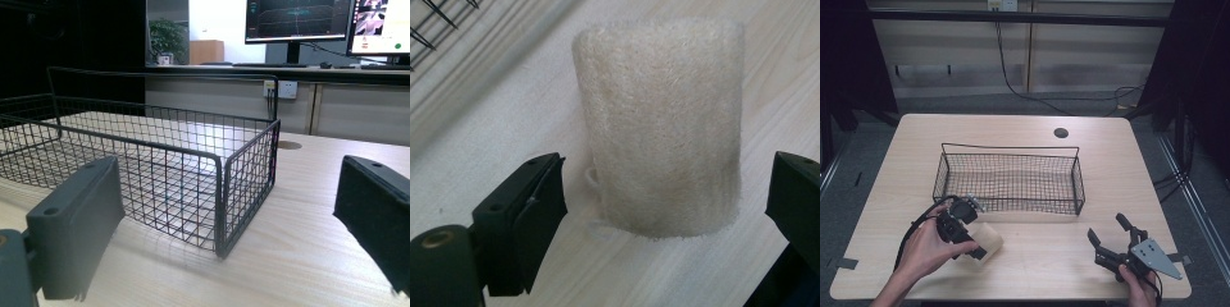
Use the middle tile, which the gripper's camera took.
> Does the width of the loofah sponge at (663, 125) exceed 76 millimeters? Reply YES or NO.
NO
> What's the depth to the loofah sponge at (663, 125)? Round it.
9 centimeters
